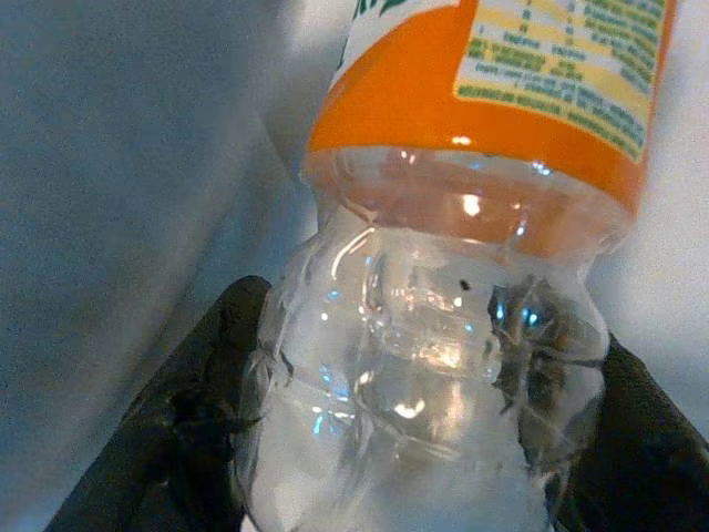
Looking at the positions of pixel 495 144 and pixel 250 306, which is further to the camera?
pixel 250 306

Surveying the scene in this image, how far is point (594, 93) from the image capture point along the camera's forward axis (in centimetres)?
6.3

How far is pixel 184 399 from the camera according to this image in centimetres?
6.4

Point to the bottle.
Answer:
(443, 288)

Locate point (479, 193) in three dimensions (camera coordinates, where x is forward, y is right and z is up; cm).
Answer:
(6.3, 1.8, 1.0)

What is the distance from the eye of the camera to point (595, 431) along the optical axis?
2.74 inches

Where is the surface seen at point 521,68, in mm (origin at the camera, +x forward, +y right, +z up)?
(62, 23, 27)

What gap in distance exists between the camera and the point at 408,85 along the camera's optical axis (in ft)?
0.209

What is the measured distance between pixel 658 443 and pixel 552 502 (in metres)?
0.017

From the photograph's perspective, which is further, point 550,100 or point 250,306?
point 250,306

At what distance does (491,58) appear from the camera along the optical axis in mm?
62

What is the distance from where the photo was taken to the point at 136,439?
60 millimetres

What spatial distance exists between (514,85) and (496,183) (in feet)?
0.044

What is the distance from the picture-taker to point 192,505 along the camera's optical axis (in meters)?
0.062

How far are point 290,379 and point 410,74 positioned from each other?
0.159ft

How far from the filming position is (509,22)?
0.063 metres
